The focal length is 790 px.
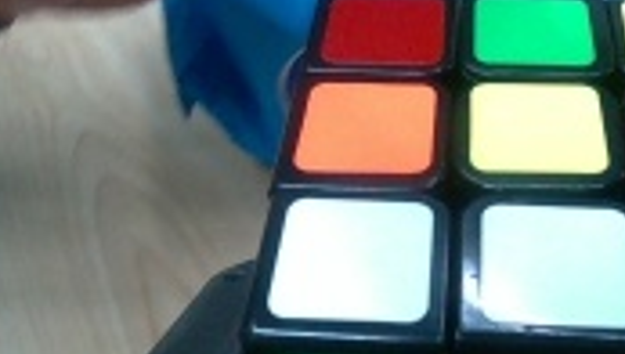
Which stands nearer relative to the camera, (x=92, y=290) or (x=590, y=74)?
(x=590, y=74)

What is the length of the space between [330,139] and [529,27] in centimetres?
2.8

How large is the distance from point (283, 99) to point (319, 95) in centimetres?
14.4

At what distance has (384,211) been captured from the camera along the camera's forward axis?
0.251 ft

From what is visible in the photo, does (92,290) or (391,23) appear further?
(92,290)

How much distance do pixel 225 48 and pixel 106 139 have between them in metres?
0.07

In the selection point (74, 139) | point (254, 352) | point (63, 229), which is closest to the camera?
point (254, 352)

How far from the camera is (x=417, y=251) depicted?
0.241 ft

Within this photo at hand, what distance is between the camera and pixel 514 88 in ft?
0.28

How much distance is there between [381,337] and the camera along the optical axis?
6.8cm

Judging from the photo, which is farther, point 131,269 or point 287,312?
point 131,269

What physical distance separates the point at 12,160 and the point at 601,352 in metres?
0.25

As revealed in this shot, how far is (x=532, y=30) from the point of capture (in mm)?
91

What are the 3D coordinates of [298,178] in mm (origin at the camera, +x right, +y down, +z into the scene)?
(-1, 0, 80)

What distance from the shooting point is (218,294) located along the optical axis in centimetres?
8.6

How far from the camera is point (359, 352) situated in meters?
0.07

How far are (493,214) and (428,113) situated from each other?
0.01 meters

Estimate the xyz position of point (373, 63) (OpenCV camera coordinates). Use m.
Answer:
(0.007, -0.012, 0.089)

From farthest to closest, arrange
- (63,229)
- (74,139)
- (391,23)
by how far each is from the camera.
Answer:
(74,139)
(63,229)
(391,23)

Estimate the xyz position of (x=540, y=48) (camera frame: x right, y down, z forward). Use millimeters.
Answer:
(26, -15, 89)

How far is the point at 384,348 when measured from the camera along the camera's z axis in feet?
0.22

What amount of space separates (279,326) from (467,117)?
0.100 feet

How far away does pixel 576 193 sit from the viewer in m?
0.08
